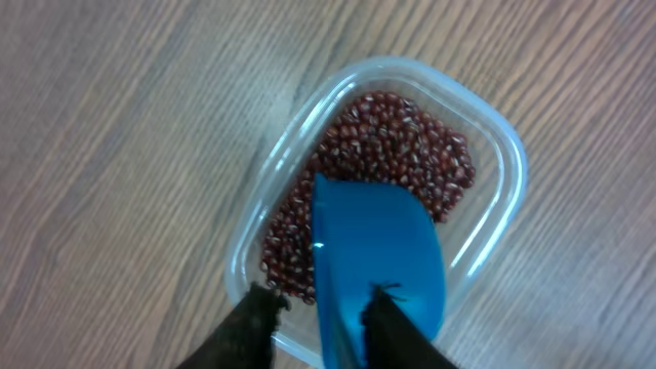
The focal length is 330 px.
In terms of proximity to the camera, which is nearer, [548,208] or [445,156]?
[445,156]

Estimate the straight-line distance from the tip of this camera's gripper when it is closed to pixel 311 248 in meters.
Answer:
0.107

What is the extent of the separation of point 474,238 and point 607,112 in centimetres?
13.0

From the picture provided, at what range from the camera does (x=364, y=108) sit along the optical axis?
0.193 meters

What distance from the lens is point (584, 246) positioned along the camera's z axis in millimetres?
244

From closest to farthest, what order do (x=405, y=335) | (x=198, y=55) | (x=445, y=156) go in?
(x=405, y=335) < (x=445, y=156) < (x=198, y=55)

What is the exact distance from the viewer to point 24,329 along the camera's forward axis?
0.245 m

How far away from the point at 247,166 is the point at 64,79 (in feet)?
0.459

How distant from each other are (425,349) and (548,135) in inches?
9.22

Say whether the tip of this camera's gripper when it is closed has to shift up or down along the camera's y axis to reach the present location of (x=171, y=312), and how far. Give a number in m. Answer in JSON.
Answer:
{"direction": "down", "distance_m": 0.061}

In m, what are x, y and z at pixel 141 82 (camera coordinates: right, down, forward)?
(-0.127, -0.070, 0.229)

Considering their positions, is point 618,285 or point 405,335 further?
point 618,285

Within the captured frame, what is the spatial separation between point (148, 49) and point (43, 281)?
0.608 ft

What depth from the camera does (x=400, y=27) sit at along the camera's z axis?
0.227m

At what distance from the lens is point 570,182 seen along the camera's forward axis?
0.239 metres

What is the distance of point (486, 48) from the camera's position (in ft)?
0.752

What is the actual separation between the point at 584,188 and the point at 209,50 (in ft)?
0.935

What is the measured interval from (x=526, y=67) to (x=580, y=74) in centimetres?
3.9

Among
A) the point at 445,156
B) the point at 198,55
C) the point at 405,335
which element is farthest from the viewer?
the point at 198,55

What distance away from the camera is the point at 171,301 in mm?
245

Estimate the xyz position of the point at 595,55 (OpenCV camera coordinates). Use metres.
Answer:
(0.189, -0.089, 0.230)

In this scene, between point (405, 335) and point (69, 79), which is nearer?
point (405, 335)

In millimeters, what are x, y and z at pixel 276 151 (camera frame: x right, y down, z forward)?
(-34, -22, 235)

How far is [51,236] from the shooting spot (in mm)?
239

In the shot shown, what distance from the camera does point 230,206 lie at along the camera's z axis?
0.238 meters

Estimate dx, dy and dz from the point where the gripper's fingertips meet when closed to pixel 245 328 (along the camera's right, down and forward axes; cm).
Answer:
(-1.6, -0.5, -2.8)

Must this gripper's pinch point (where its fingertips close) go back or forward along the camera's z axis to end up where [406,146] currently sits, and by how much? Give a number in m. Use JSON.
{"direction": "forward", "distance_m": 0.101}
